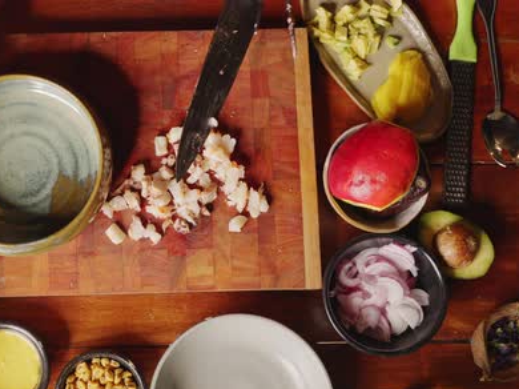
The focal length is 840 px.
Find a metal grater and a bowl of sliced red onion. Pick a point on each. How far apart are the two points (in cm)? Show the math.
Metal grater: at (459, 135), depth ~ 89.3 cm
Bowl of sliced red onion: at (385, 295), depth ~ 85.5 cm
Difference across the image ~ 18.9 cm
Depth difference = 89.3 - 85.5 = 3.8 cm
Straight-line distance = sqrt(difference across the image**2 + depth difference**2) = sqrt(18.9**2 + 3.8**2) = 19.3 cm
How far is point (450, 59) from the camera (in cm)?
91.2
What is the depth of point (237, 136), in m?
0.892
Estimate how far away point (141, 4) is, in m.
0.938
